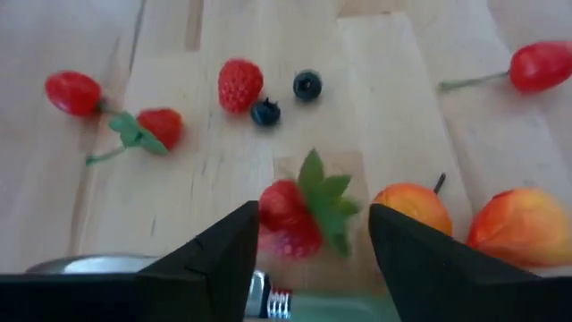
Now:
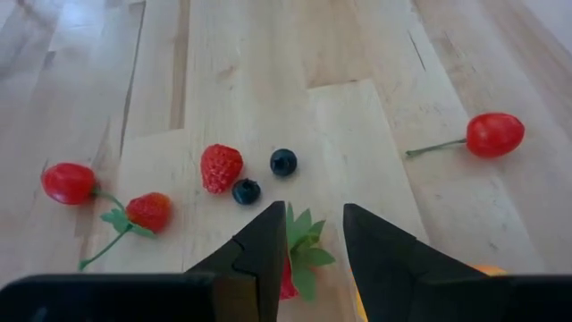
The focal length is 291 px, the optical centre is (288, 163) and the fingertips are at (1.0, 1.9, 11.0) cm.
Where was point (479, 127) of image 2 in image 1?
[525, 58]
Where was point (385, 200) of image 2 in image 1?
[415, 133]
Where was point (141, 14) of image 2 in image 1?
out of view
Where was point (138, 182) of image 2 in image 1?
[147, 101]
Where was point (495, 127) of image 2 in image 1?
[543, 57]
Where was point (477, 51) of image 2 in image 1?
out of view
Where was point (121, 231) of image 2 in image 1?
[129, 142]
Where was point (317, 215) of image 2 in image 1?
[341, 145]
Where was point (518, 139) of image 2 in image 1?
[567, 71]
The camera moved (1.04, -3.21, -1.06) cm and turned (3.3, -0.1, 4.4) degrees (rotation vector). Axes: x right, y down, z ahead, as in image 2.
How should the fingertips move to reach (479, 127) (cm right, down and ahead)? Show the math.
Match in image 1: (525, 58)
Lens distortion: small
Without the rotation = (525, 58) rotated by (-3.3, 0.1, -4.4) degrees = (513, 59)
Disparity in y = 59 - 127 = -68 px
Pixels from centre = 59 - 163 = -104 px
Depth = (focal length * move down - pixels from centre * move ahead) / disparity = (291 * (-3.21) - (-104) * (-1.06)) / (-68) = (-934.11 - 110.24) / (-68) = -1044.35 / (-68) = 15.4 cm
Right of the camera ≈ 10.3 cm
Down from the camera ≈ -1.9 cm
Offset = (right, down, depth) - fingertips = (10.3, -1.9, 15.4) - (1.0, 1.9, 11.0) = (9.3, -3.8, 4.4) cm
Between the fingers? no
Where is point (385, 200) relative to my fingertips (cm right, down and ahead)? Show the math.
Match in image 1: (415, 133)
Lens distortion: small
Without the rotation = (415, 133) rotated by (-3.3, 0.1, -4.4) degrees = (413, 140)
Disparity in y = 140 - 200 = -60 px
Pixels from centre = 140 - 163 = -23 px
Depth = (focal length * move down - pixels from centre * move ahead) / disparity = (291 * (-3.21) - (-23) * (-1.06)) / (-60) = (-934.11 - 24.38) / (-60) = -958.49 / (-60) = 16.0 cm
Right of the camera = (x - centre x) * depth / focal length = (385 - 288) * 16.0 / 291 = 5.3 cm
Down from the camera = (y - centre y) * depth / focal length = (200 - 163) * 16.0 / 291 = 2.0 cm
Offset = (right, down, depth) - fingertips = (5.3, 2.0, 16.0) - (1.0, 1.9, 11.0) = (4.3, 0.1, 5.0) cm
Between the fingers? no
